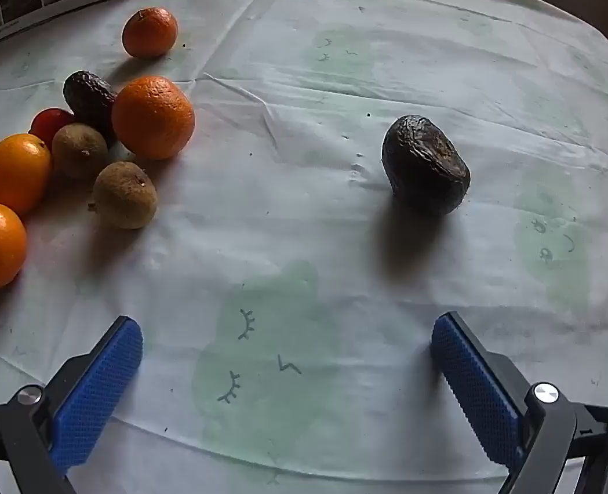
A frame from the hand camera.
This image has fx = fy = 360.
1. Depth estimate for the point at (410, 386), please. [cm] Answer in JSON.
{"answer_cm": 10.6}
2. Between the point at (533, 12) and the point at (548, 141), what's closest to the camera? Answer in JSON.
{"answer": "point at (548, 141)"}
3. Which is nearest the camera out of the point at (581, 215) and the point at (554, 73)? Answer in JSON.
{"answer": "point at (581, 215)"}
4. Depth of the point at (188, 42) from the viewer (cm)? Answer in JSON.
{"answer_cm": 21.1}
